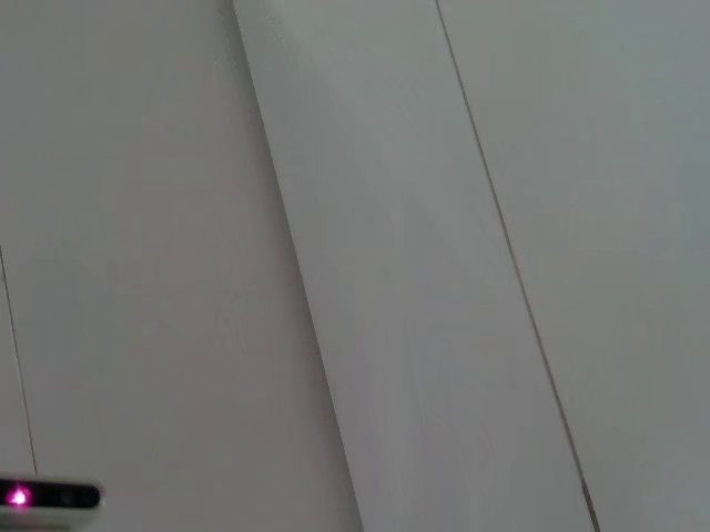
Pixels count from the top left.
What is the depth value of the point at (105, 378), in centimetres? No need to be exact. 71
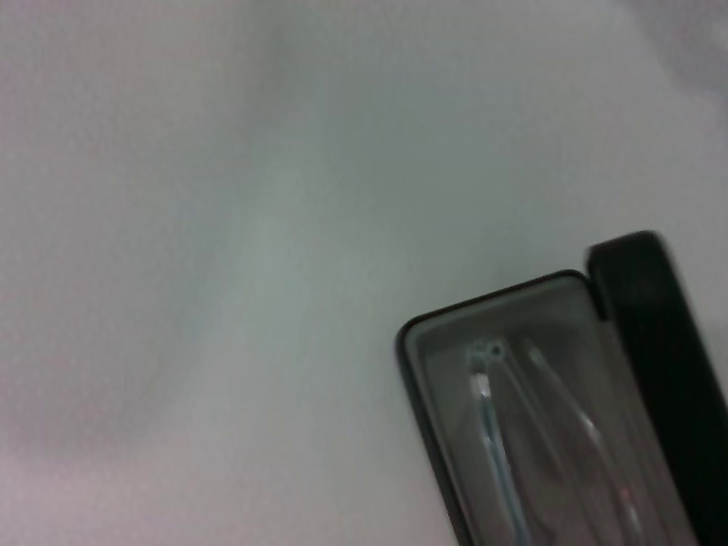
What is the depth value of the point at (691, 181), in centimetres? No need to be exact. 29
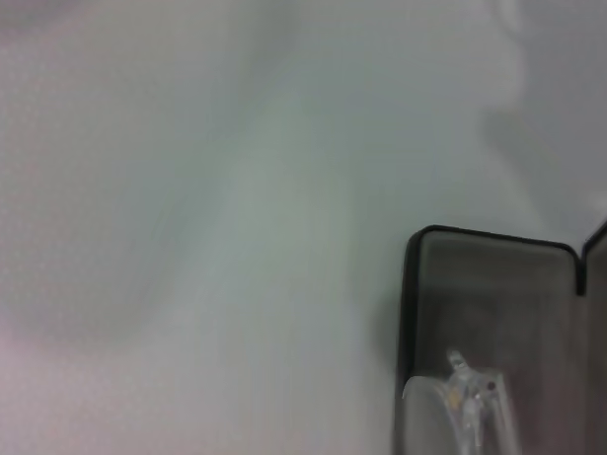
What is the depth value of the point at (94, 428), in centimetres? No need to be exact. 22
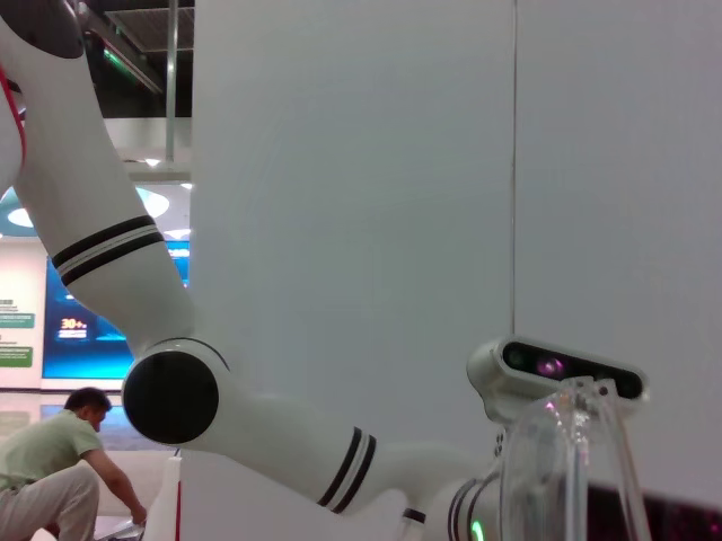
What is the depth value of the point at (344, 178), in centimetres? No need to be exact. 81
